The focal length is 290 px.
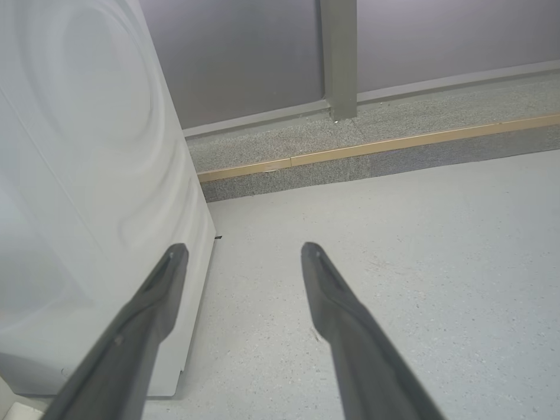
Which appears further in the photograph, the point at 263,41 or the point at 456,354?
the point at 263,41

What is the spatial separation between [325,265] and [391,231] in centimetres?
69.2

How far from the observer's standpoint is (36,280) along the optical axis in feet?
0.905

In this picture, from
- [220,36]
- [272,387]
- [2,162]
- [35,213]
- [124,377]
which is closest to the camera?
[124,377]

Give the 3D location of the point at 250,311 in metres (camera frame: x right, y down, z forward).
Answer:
(-0.062, 0.211, 0.598)

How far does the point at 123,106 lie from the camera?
40.2 cm

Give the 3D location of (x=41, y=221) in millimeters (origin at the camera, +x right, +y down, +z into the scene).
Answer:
(-221, 11, 242)

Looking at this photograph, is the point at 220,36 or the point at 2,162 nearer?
the point at 2,162

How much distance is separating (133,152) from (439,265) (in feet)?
2.054

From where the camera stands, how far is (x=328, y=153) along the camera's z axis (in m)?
0.913

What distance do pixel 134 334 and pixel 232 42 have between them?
117.5 centimetres

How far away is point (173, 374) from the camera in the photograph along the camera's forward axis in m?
0.455

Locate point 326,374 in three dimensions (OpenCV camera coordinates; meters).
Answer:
(0.075, 0.268, 0.483)

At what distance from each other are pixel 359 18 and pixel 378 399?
3.856 feet

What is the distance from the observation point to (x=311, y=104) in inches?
46.09

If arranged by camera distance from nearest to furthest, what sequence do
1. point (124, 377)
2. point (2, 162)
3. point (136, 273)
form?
point (124, 377) < point (2, 162) < point (136, 273)

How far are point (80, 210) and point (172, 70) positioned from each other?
0.963m

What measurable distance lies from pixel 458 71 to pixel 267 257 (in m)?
1.001

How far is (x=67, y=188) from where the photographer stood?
0.914 ft

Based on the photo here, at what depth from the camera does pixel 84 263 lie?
11.44 inches

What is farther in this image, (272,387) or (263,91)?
(263,91)

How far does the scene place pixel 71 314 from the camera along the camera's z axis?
0.310 metres

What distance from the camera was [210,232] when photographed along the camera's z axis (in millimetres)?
760
